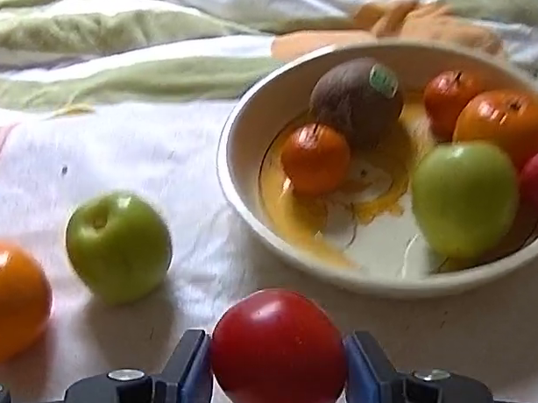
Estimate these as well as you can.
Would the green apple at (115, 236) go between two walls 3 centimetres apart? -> no
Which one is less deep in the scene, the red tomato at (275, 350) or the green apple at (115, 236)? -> red tomato
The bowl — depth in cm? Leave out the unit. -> 32.9
